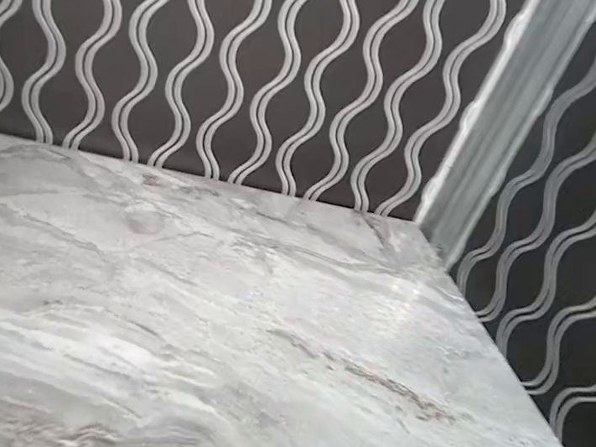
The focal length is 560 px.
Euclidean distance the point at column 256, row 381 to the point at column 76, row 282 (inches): 5.1
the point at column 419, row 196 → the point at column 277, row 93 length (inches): 7.5
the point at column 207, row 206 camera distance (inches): 19.0
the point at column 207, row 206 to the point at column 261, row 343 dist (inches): 5.9
